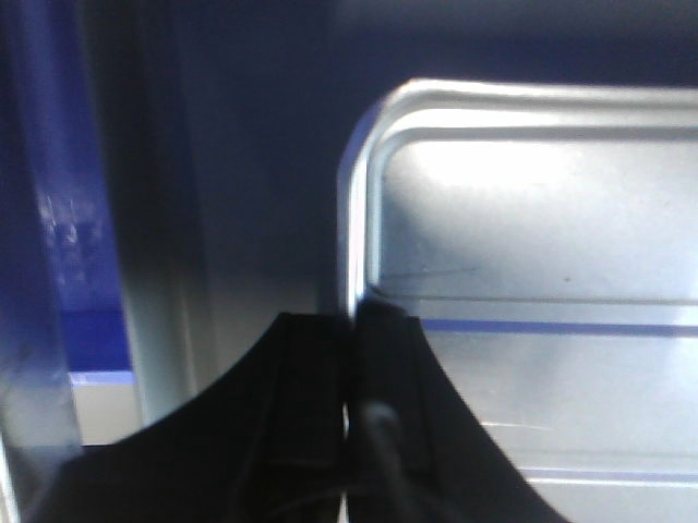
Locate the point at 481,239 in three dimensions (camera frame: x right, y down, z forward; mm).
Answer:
(32, 0, 119)

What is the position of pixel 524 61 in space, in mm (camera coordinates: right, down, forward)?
(41, -39, 118)

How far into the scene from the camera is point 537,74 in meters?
0.119

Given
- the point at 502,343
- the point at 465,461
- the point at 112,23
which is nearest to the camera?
the point at 465,461

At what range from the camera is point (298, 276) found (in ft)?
0.457

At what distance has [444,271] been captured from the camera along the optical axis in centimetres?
12.2

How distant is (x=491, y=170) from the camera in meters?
0.114

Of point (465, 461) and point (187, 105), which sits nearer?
point (465, 461)

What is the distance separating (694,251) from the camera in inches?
4.71

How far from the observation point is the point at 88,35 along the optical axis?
0.107 meters

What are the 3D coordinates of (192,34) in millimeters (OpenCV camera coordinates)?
(-32, -45, 119)

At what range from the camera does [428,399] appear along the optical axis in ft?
0.279

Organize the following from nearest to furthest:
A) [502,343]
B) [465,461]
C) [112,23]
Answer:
1. [465,461]
2. [112,23]
3. [502,343]

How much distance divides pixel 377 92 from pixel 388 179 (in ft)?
0.075

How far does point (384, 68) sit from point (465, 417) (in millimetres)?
76

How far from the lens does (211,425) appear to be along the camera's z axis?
0.074 m

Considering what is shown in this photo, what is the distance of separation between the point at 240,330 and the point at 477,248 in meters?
0.067

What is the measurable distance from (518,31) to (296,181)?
59 mm

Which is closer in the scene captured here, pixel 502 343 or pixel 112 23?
pixel 112 23

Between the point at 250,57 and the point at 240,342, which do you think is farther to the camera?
the point at 240,342

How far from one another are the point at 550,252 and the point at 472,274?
0.018 meters

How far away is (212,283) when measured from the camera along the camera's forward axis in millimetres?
141
